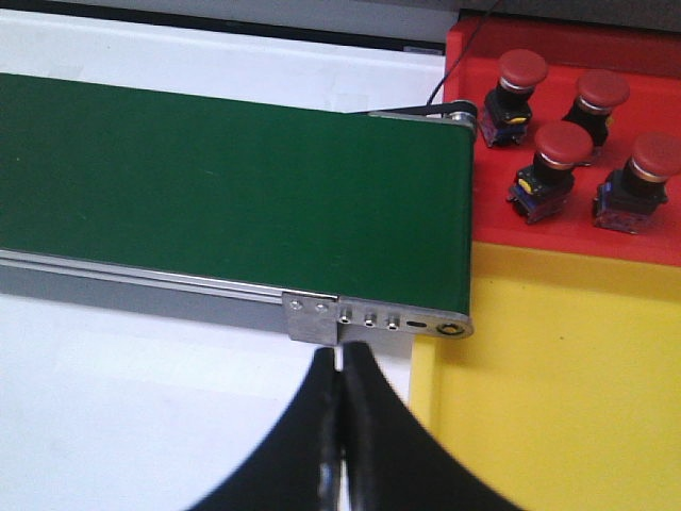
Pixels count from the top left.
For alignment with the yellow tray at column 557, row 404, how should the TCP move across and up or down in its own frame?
Right: 137 mm, then down: 145 mm
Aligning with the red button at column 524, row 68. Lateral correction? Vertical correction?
Right: 135 mm, then up: 55 mm
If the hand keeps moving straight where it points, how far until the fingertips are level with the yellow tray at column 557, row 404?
~184 mm
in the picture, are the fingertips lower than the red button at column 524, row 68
Yes
